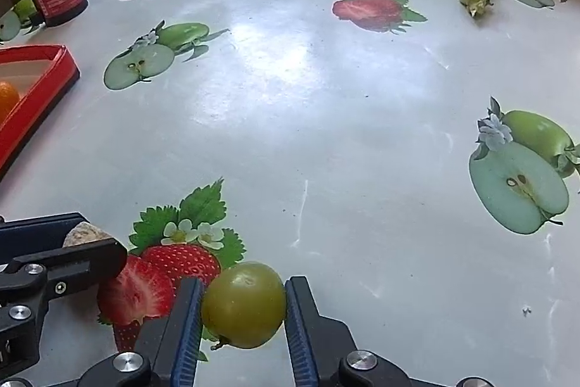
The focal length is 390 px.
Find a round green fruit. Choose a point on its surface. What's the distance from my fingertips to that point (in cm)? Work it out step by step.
Where the fingertips would meet: pixel (243, 294), depth ≈ 12.9 cm
Round green fruit: pixel (244, 306), depth ≈ 10.9 cm
Ahead = object depth - fingertip depth = 10.9 - 12.9 = -2.0 cm
Right of the fingertips ≈ 0.0 cm
Down from the fingertips ≈ -0.2 cm
Distance = √(ahead² + right² + down²) = √((-2.0)² + 0.0² + (-0.2)²) = 2.0 cm
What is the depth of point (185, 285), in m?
0.110
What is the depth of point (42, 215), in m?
0.207
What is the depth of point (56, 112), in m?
0.269
